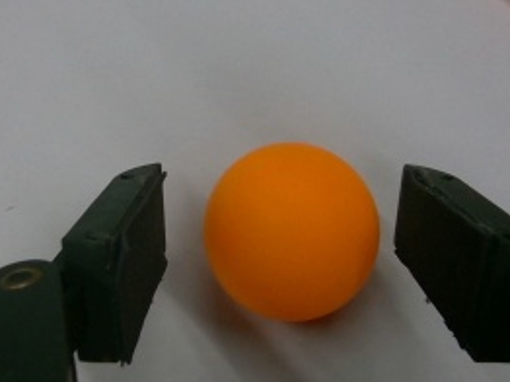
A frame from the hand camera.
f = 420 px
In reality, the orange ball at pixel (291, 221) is four centimetres wide.
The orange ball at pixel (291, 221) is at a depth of eight centimetres.
